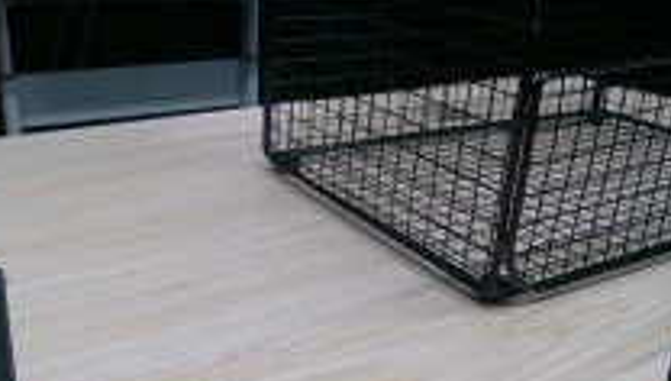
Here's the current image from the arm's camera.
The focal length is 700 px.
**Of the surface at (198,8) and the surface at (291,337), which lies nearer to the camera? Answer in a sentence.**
In this photo, of the surface at (198,8) and the surface at (291,337), the one closer to the camera is the surface at (291,337).

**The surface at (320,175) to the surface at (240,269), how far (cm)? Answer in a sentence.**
The direct distance between the surface at (320,175) and the surface at (240,269) works out to 13.4 centimeters.

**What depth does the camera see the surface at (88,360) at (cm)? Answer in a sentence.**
From the viewpoint of this photo, the surface at (88,360) is 25.2 centimeters away.

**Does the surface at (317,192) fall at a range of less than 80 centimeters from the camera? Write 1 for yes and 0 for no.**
1

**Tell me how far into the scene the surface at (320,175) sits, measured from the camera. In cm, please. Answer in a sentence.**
The distance from the camera to the surface at (320,175) is 44.9 centimeters.

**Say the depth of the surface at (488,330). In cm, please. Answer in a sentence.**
The surface at (488,330) is at a depth of 29.2 centimeters.

